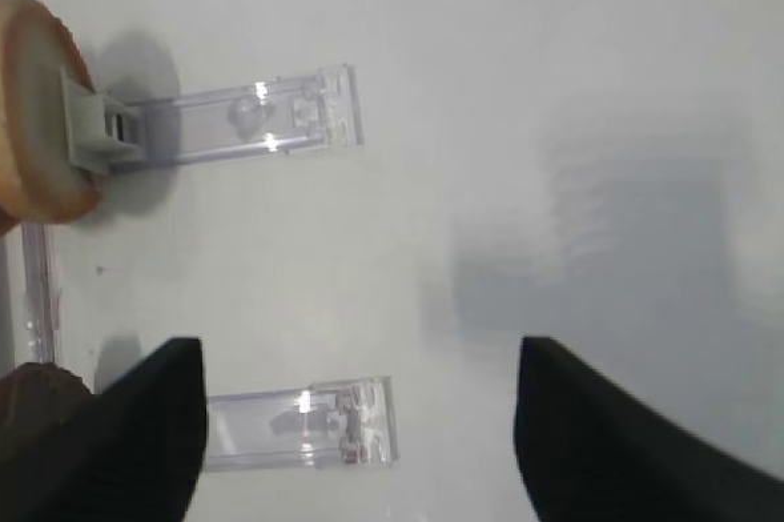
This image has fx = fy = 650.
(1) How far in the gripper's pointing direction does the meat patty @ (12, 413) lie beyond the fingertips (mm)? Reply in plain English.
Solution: Looking down the gripper's axis, the fingertips are behind the meat patty @ (12, 413) by 109 millimeters.
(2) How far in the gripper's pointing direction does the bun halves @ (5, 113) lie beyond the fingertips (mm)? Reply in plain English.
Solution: Looking down the gripper's axis, the fingertips are behind the bun halves @ (5, 113) by 131 millimeters.
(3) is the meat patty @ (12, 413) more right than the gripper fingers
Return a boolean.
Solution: false
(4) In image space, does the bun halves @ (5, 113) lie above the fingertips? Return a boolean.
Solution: True.
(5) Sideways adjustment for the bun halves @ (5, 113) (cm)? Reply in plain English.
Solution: The side offset from the fingertips to the bun halves @ (5, 113) works out to 12.5 centimeters left.
